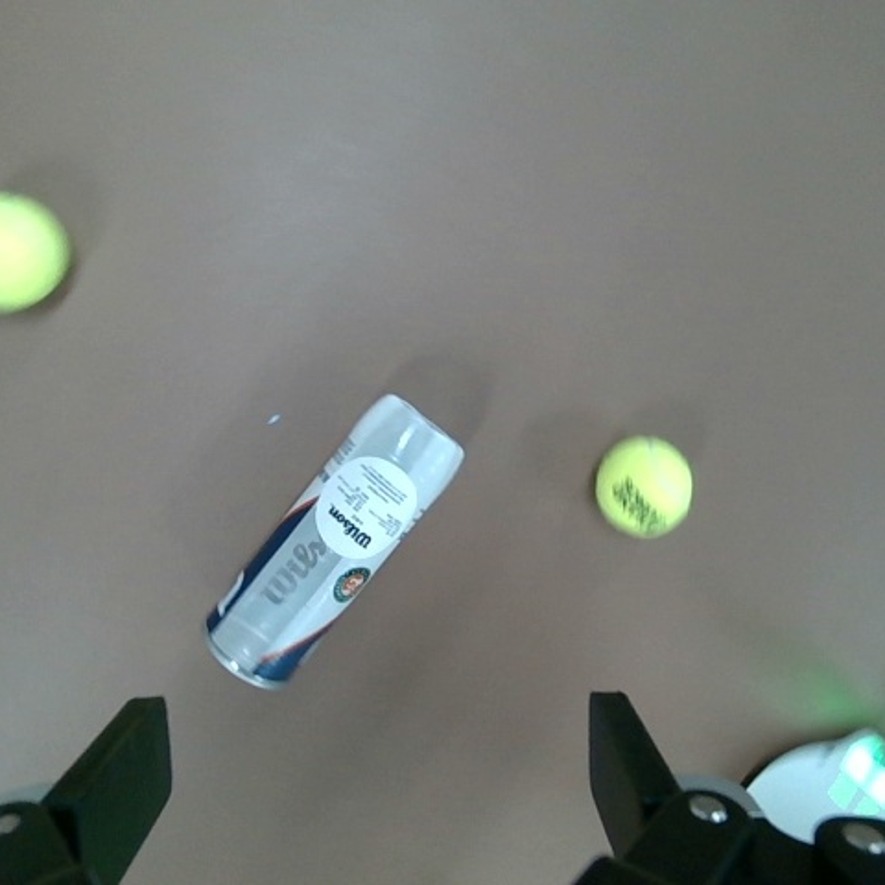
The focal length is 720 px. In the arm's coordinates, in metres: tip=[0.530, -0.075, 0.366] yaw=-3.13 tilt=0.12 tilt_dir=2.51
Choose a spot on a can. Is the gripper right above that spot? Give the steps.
Can: at (336, 539)
Where the gripper would land: (360, 449)
Error right in the picture ≈ -0.018 m
Error up in the picture ≈ -0.058 m
Picture right, in the arm's axes = (cos(yaw), sin(yaw)) = (cos(-3.13), sin(-3.13)) = (-1.000, -0.012)
Picture up, in the arm's axes = (-sin(yaw), cos(yaw)) = (0.012, -1.000)
Move = error right · picture right + error up · picture up = -0.018 · (-1.000, -0.012) + (-0.058) · (0.012, -1.000) = (0.017, 0.058) m
New position = tip + move = (0.530, -0.075) + (0.017, 0.058) = (0.547, -0.017) m
Distance to move = √(0.017² + 0.058²) = 0.060 m
Lined up (within 0.02 m)? 0.060 ≥ 0.02, so no
